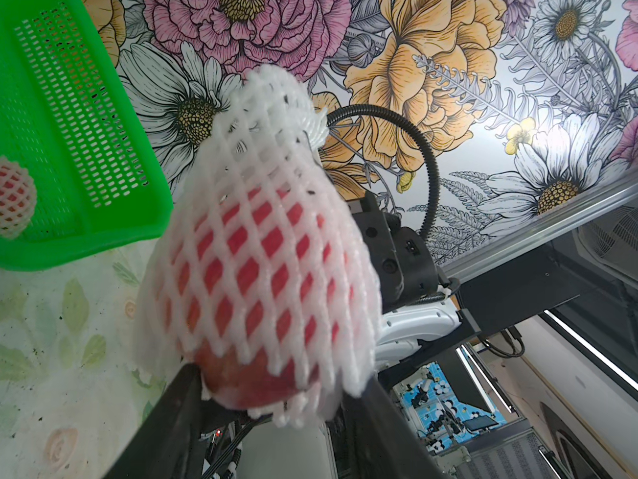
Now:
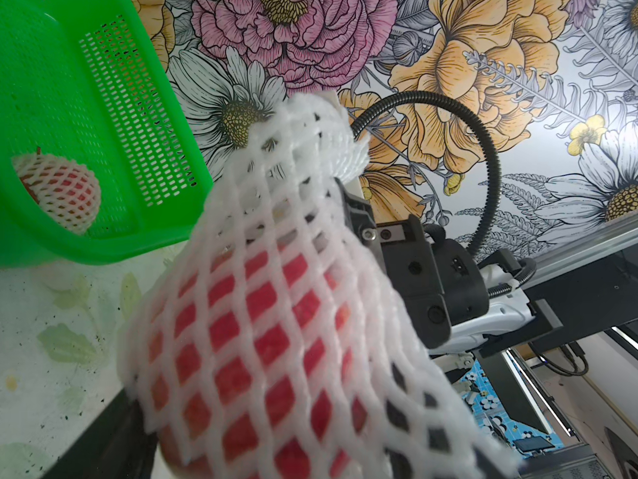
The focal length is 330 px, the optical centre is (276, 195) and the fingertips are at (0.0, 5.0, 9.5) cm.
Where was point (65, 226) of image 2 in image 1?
out of view
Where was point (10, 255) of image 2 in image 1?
out of view
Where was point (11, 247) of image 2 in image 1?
out of view
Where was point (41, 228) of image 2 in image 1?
out of view
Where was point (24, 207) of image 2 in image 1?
out of view
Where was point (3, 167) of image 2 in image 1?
out of view
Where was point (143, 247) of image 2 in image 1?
[90, 249]
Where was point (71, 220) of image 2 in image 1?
out of view
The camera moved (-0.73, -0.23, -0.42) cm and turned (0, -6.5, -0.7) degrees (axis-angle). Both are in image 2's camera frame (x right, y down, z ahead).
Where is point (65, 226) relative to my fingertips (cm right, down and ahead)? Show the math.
Same point in image 1: out of view, so can't triangulate
Depth ≈ 24.3 cm
Right of the camera ≈ -15.5 cm
Down from the camera ≈ 2.1 cm
From the fingertips = (right, down, depth) − fingertips = (-15.5, 2.1, 24.3) − (0.0, 5.0, 9.5) = (-15.5, -2.9, 14.8) cm
Is that point where the fingertips would close? no
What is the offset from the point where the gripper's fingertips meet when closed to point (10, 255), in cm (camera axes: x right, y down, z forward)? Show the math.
Same point in image 1: out of view, so can't triangulate
Depth ≈ 22.4 cm
Right of the camera ≈ -18.1 cm
Down from the camera ≈ 3.8 cm
From the fingertips = (right, down, depth) − fingertips = (-18.1, 3.8, 22.4) − (0.0, 5.0, 9.5) = (-18.1, -1.2, 12.9) cm
Is that point where the fingertips would close? no
